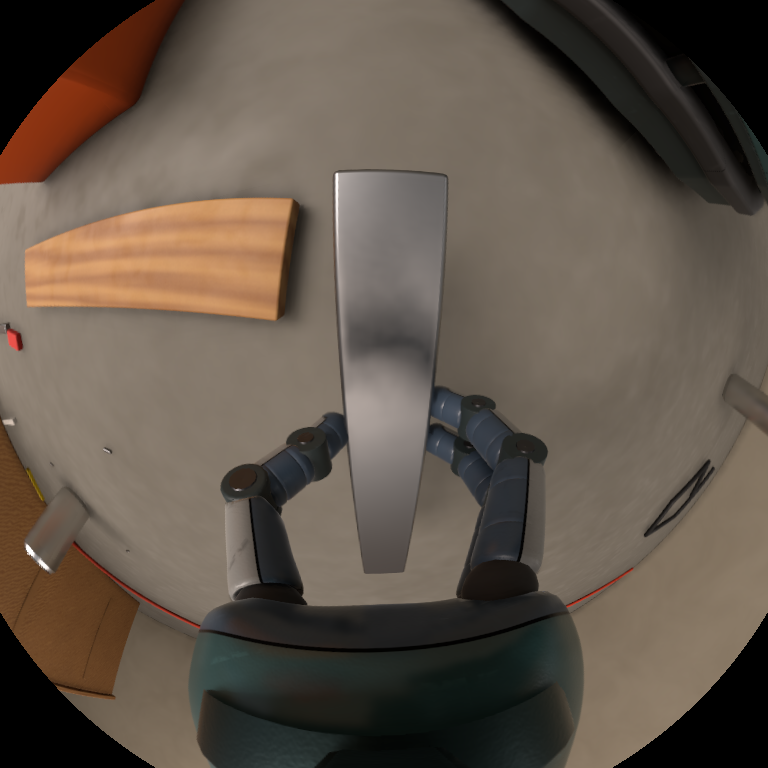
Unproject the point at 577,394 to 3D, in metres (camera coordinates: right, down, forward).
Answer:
(0.193, 0.010, 0.221)

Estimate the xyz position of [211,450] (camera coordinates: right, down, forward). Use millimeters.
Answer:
(-174, 67, 227)

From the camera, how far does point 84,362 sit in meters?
0.172

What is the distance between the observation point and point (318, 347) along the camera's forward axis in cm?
18.9

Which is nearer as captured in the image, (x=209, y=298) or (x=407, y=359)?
(x=407, y=359)

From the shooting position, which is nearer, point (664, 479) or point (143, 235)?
point (143, 235)

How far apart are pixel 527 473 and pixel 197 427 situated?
0.877 ft

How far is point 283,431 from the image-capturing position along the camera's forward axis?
220 millimetres

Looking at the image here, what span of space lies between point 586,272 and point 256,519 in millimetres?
266

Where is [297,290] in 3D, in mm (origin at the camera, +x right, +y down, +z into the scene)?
(-59, -64, 170)

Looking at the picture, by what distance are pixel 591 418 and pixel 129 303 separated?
18.08 inches

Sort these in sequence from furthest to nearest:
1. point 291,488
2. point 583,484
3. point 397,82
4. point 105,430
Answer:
point 583,484 > point 105,430 > point 397,82 > point 291,488

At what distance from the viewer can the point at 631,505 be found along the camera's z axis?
36.3 cm

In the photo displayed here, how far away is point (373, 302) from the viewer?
3.22 inches

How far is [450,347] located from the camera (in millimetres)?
194

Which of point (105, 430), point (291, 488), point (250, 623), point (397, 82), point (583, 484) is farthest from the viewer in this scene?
point (583, 484)

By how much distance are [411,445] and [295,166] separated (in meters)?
0.186

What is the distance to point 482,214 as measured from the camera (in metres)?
0.152

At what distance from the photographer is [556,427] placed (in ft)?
0.776

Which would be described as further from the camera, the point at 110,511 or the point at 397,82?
the point at 110,511

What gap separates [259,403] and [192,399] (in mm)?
71

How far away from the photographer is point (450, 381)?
0.207m
